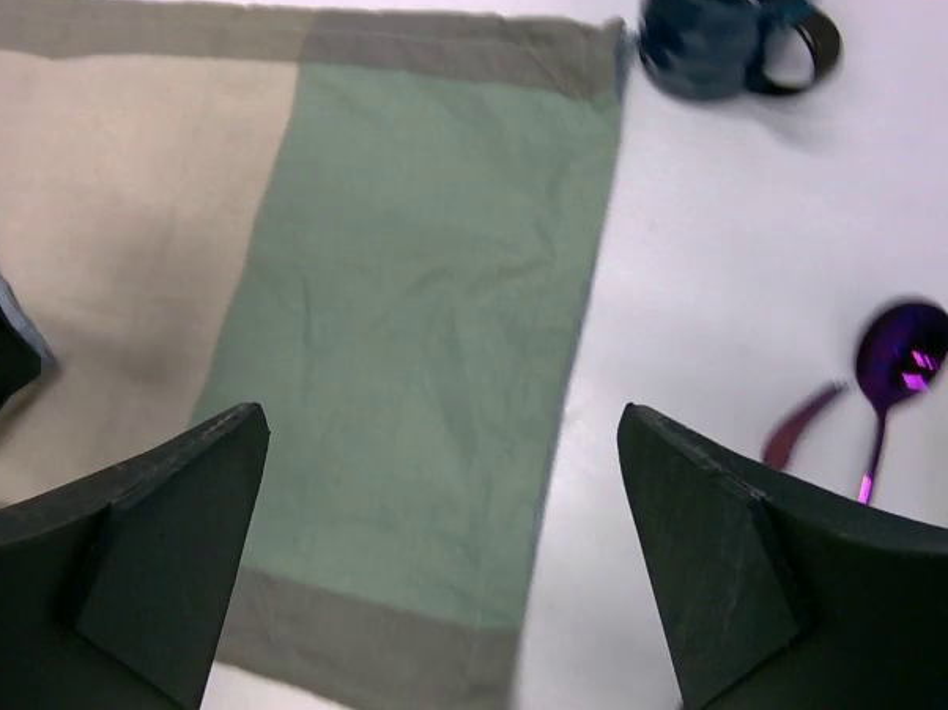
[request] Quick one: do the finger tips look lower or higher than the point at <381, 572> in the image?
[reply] higher
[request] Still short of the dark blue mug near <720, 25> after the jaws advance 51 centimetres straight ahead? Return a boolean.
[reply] false
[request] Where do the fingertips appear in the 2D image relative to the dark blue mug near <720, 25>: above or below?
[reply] below
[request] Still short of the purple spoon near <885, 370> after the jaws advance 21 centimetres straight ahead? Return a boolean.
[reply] false
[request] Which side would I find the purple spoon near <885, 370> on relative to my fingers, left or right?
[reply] right
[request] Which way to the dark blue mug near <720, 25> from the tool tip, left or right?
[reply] right
